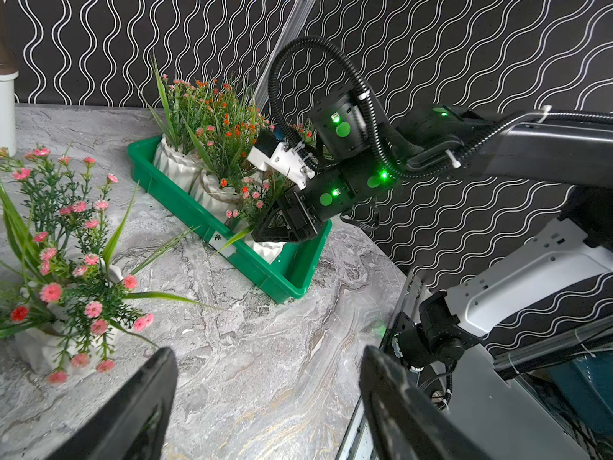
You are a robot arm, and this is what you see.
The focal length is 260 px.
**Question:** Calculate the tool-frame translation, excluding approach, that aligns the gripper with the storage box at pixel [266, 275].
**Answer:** It's 5 mm left and 177 mm down.

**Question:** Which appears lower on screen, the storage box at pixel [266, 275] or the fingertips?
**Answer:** The fingertips are lower in the frame.

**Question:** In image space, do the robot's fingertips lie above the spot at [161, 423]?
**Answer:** Yes.

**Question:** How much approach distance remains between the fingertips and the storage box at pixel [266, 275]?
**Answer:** Looks like 269 mm.

